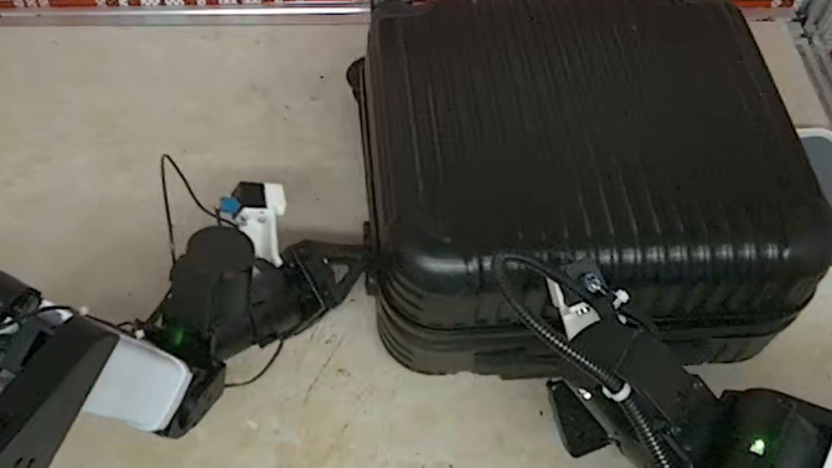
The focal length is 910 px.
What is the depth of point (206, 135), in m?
1.118
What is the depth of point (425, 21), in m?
0.929
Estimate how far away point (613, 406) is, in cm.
58.2
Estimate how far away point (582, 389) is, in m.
0.597
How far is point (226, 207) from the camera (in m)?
0.864
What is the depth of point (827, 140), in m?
1.042
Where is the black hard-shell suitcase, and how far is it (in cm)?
(579, 126), 86.3 cm
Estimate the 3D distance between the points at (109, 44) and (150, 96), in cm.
12.1
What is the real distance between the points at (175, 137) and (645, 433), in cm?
69.7
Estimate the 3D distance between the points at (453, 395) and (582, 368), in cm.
35.0
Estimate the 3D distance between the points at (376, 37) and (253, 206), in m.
0.213
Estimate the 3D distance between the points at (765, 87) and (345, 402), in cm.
51.0
